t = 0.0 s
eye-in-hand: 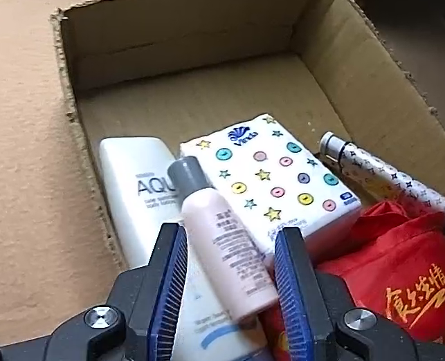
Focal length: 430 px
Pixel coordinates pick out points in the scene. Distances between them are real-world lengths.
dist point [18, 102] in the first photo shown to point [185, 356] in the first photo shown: 16.6 cm
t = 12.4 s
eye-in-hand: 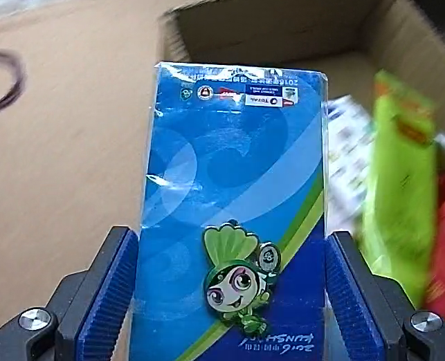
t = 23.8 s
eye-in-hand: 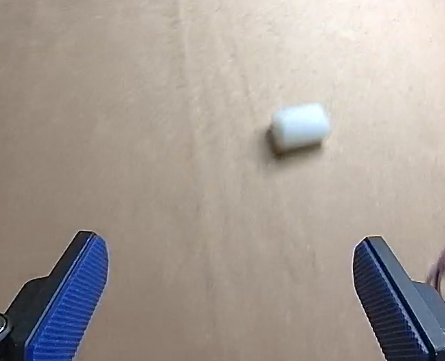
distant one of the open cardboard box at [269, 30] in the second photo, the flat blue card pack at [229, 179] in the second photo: the open cardboard box
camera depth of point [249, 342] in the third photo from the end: 16.3 cm
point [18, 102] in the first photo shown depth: 22.3 cm
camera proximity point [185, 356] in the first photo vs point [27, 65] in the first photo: point [185, 356] in the first photo
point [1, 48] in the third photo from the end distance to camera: 23.5 cm
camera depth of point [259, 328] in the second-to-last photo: 10.9 cm
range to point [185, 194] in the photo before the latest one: 12.1 cm
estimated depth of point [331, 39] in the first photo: 24.9 cm
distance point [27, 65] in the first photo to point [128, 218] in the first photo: 13.0 cm
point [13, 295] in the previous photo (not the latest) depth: 19.5 cm
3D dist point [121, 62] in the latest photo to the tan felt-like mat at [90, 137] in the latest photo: 5.1 cm
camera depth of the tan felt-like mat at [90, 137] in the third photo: 20.9 cm
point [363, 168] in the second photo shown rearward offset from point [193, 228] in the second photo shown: 8.6 cm
